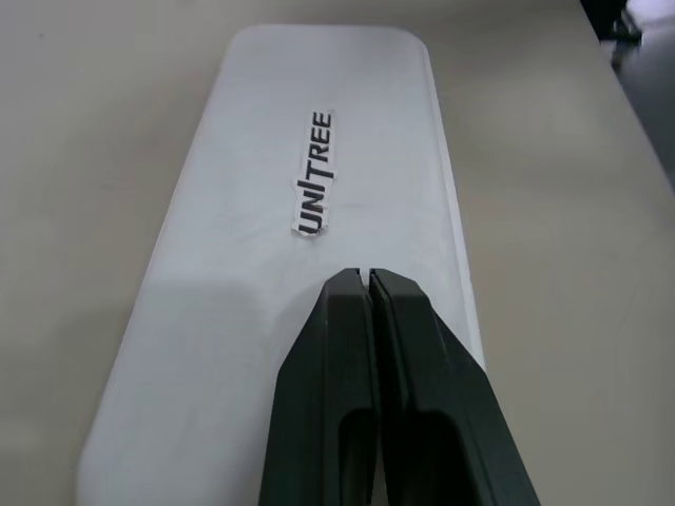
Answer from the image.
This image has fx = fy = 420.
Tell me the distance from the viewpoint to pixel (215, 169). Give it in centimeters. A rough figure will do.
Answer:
Roughly 12 cm.
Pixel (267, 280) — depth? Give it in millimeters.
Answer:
I'd estimate 105 mm.
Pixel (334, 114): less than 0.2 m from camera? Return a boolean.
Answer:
true
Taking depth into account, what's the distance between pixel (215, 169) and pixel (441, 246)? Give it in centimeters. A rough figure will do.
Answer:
approx 7 cm
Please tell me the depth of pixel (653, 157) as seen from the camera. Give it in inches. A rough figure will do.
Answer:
7 in, roughly.
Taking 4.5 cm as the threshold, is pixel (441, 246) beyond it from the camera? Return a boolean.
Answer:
true
